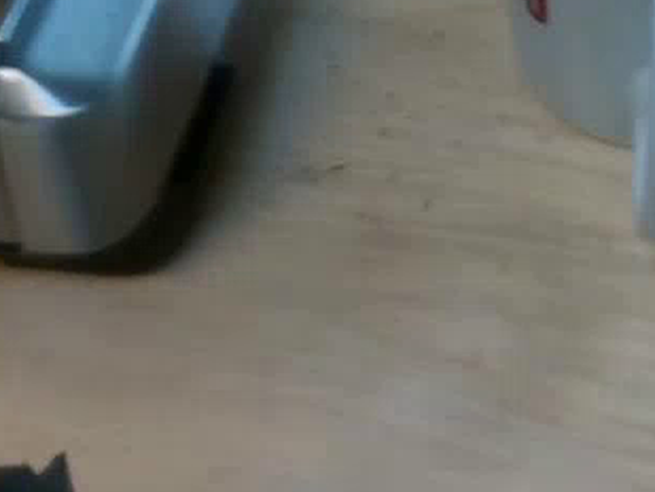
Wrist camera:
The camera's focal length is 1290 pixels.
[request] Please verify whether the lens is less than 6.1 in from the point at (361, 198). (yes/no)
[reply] no
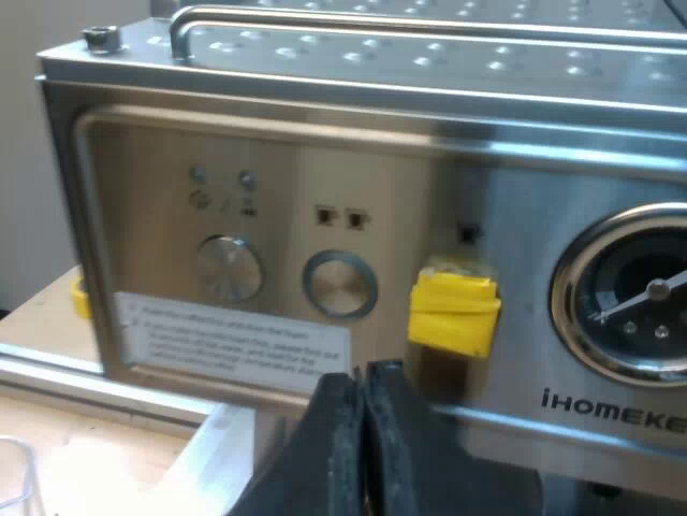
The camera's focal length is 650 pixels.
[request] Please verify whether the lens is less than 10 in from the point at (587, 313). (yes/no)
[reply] yes
